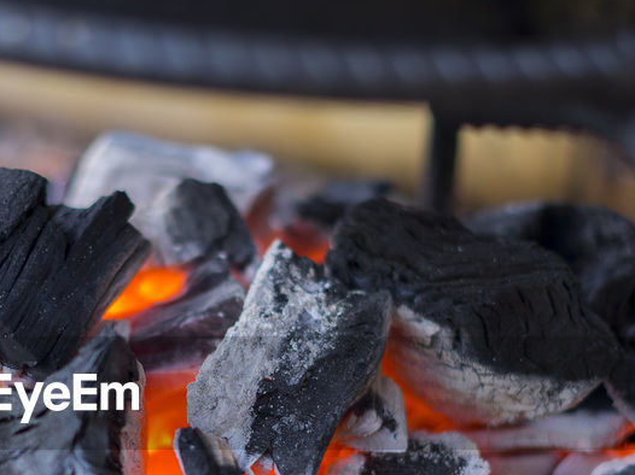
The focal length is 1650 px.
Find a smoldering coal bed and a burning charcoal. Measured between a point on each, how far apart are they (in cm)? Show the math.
Smoldering coal bed: pixel (244, 471), depth ≈ 44.6 cm
Burning charcoal: pixel (476, 314), depth ≈ 46.5 cm
Difference in the image plane ≈ 7.9 cm
Depth difference = 46.5 - 44.6 = 1.9 cm
Total distance = √(difference in the image plane² + depth difference²) = √(7.9² + 1.9²) = 8.1 cm
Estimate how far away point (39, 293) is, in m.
0.455
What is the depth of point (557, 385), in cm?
47.5
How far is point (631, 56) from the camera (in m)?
0.323
